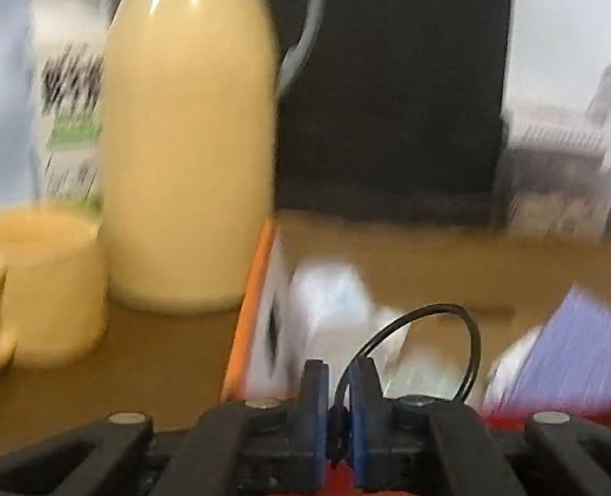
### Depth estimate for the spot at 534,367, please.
Depth: 349 millimetres.

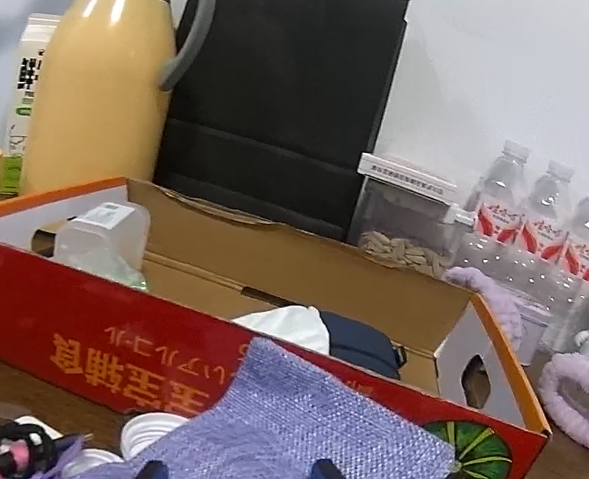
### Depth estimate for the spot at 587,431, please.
Depth: 364 millimetres.

